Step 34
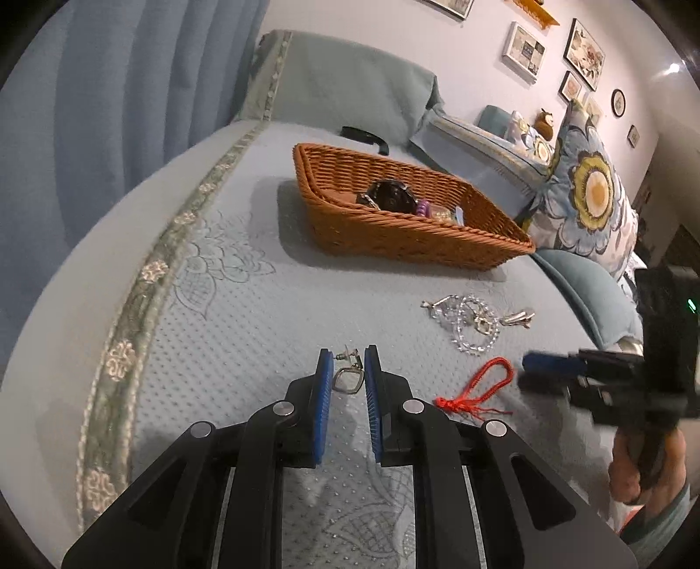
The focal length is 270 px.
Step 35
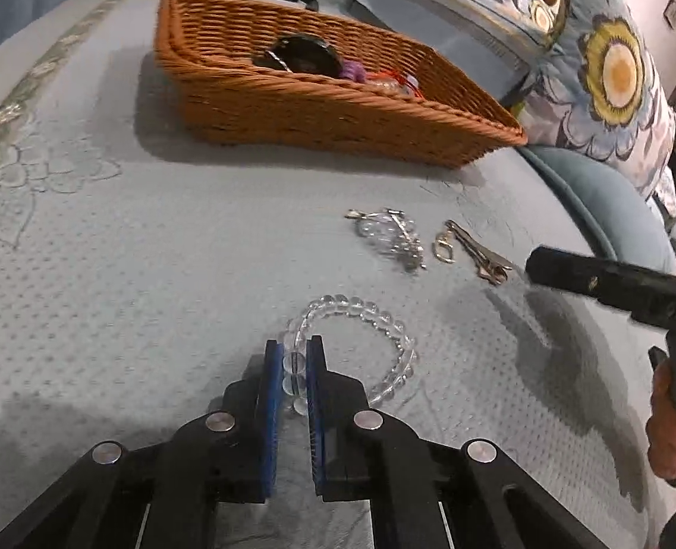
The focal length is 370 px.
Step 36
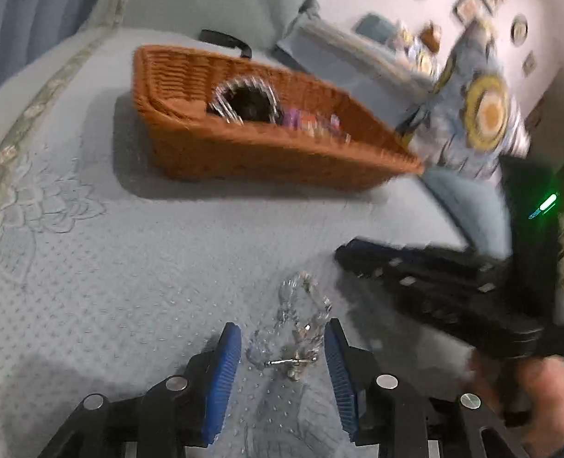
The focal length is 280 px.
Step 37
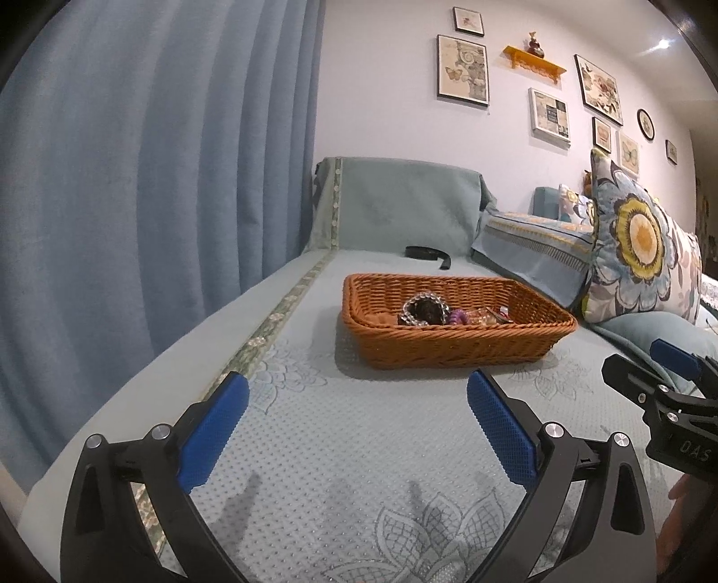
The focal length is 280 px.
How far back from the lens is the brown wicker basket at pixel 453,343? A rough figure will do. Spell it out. Twenty-six centimetres
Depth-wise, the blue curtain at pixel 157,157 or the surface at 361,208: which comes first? The blue curtain at pixel 157,157
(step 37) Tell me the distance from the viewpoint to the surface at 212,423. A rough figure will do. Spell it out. Eight centimetres
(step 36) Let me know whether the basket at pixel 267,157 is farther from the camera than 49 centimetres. No
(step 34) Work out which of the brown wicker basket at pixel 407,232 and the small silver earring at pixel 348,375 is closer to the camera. The small silver earring
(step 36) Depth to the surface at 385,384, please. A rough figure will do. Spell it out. Seven centimetres
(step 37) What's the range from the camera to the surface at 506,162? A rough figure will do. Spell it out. One hundred twenty-three centimetres
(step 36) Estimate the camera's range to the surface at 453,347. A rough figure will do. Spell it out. Nineteen centimetres
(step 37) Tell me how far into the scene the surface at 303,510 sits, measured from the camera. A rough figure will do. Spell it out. Thirteen centimetres
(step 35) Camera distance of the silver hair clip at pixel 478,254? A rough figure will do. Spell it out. Twenty-three centimetres
